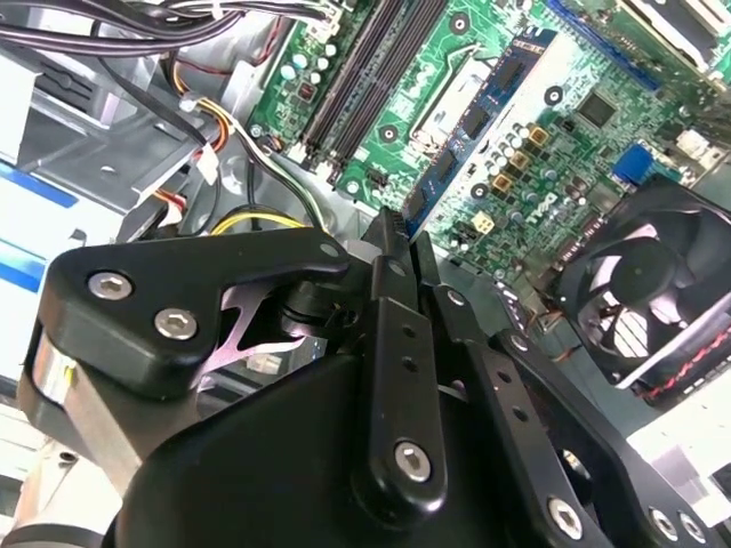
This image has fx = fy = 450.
Estimate how far the spot at pixel (x=203, y=306) lies from the spot at pixel (x=517, y=220) in the physical scene. Answer in a sentence.
The real-world distance between the spot at pixel (x=517, y=220) and the spot at pixel (x=203, y=306) is approximately 280 millimeters.

When you look at this picture and think about how far things are from the camera, which would you say is nearer, the spot at pixel (x=310, y=45) or the spot at pixel (x=719, y=260)? Answer in a sentence.
For the spot at pixel (x=310, y=45) versus the spot at pixel (x=719, y=260), closer to the camera is the spot at pixel (x=719, y=260).

What's the camera-distance offset of the spot at pixel (x=517, y=220) beyond the spot at pixel (x=165, y=193)? Answer in a sentence.
With the spot at pixel (x=165, y=193) set to zero depth, the spot at pixel (x=517, y=220) sits at 75 millimeters.

Which is nearer to us in this shot, the spot at pixel (x=586, y=486) or the spot at pixel (x=690, y=265)? Answer in a sentence.
Between the spot at pixel (x=586, y=486) and the spot at pixel (x=690, y=265), the one that comes first in depth is the spot at pixel (x=586, y=486).

